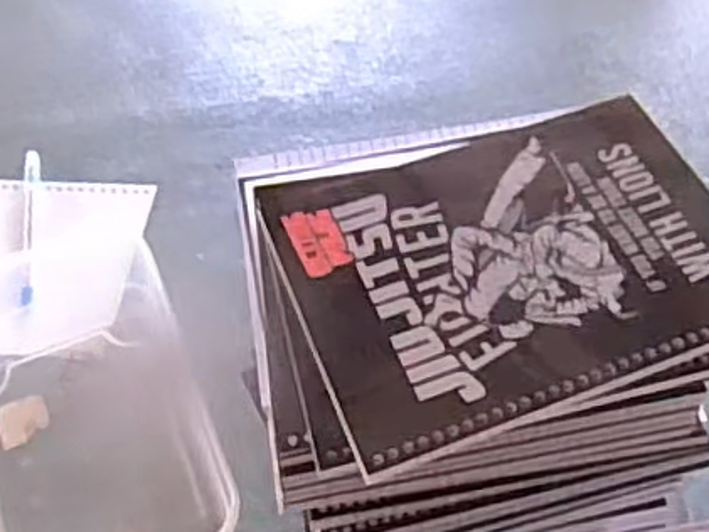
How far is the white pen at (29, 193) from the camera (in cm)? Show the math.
Edges: (33, 149), (29, 305)
Real size parallel to the image plane ≈ 11.2 cm
Apparent size = √((33 - 29)² + (305 - 149)²) = 156 px
Focal length ≈ 980 px
Depth = focal length · real size / apparent size = 980 · 11.2 / 156 = 70.4 cm
